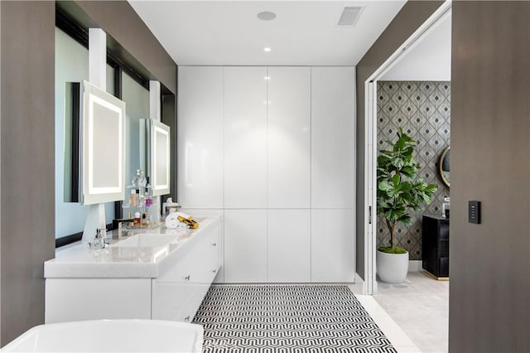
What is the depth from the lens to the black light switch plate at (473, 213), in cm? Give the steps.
Edge pixels: (474, 200), (474, 224)
Real size across the view ~ 11.0 cm
Apparent size = 224 - 200 = 24 px
Focal length ~ 380 px
Depth = focal length * real size / apparent size = 380 * 11.0 / 24 = 174.2 cm
